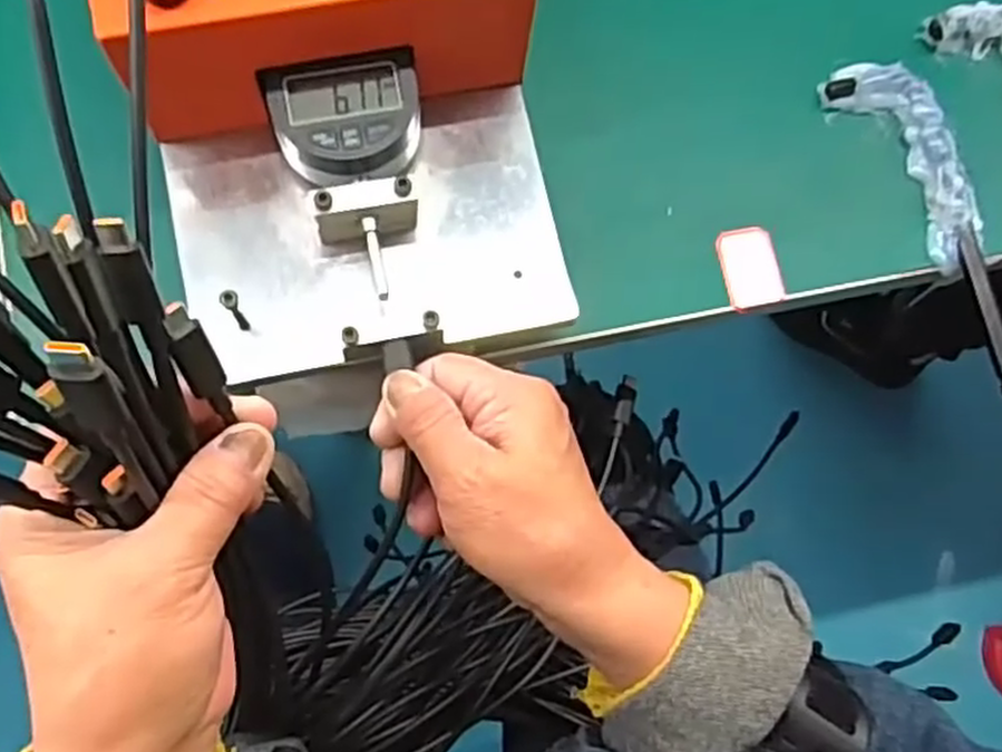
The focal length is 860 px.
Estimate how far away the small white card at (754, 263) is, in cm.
37.3
